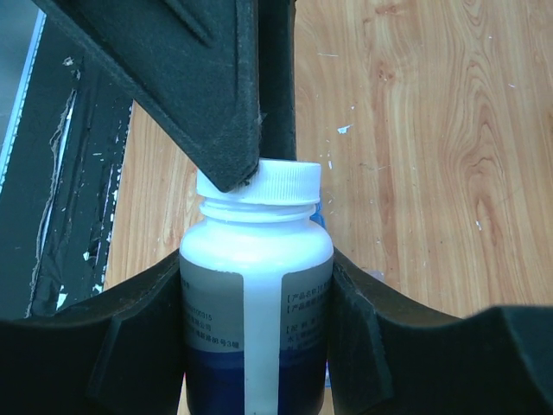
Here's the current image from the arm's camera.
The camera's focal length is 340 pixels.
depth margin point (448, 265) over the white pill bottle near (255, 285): 0.22 metres
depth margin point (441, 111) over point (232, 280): 0.26 metres
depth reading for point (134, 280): 0.10 metres
